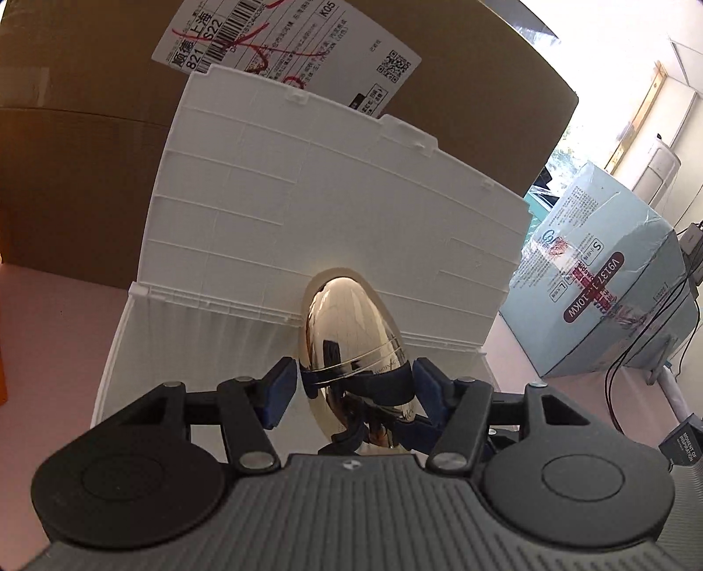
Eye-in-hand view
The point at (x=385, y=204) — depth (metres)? 0.153 m
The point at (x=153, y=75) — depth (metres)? 0.124 m
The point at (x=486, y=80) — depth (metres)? 0.167 m
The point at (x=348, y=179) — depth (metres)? 0.143 m
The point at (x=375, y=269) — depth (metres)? 0.164 m
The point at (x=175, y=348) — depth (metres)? 0.149 m
